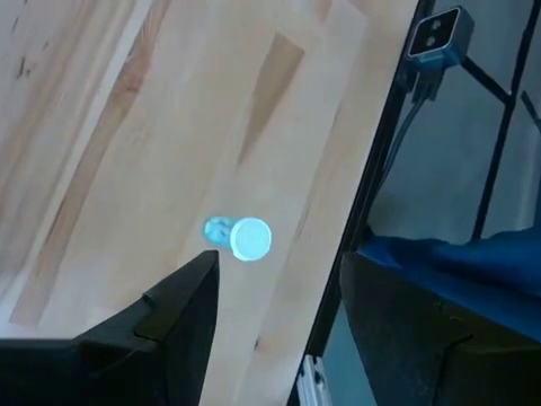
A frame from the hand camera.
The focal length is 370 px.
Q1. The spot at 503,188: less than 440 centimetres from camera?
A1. Yes.

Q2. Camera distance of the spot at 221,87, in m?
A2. 0.28 metres.

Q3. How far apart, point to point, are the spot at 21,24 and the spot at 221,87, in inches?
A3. 5 inches.

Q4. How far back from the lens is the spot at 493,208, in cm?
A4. 185 centimetres.

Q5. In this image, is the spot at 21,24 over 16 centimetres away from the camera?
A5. Yes.

